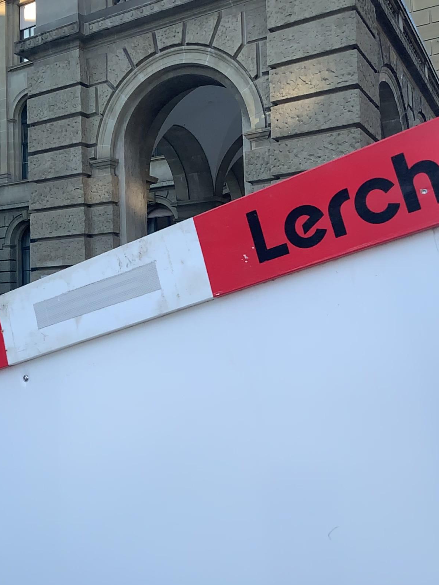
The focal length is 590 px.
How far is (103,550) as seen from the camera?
1127mm

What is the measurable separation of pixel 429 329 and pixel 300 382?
0.71ft

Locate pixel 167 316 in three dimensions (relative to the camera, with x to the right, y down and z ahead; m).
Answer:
(-0.09, 0.04, 1.07)

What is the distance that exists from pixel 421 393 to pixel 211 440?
14.2 inches

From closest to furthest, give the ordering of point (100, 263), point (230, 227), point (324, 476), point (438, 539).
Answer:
point (438, 539)
point (324, 476)
point (230, 227)
point (100, 263)

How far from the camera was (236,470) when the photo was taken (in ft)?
3.27

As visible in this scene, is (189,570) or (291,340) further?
(189,570)

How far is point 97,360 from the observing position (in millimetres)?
1140

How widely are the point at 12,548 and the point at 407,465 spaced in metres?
0.85

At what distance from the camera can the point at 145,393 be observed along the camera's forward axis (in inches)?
42.8

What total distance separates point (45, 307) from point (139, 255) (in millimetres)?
239

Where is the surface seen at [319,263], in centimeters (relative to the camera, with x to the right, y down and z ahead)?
(16, -5, 93)

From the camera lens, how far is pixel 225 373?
39.7 inches

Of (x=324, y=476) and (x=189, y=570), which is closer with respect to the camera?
(x=324, y=476)

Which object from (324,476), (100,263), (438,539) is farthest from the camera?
(100,263)

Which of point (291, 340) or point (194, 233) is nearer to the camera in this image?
point (291, 340)

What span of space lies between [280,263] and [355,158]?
20 centimetres

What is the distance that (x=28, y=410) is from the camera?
122 centimetres

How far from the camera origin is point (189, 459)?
1039 mm

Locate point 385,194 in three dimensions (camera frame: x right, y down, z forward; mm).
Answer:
(245, -145, 869)

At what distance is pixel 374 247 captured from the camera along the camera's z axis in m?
0.89

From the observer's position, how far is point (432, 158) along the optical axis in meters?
0.84

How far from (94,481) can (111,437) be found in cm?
10
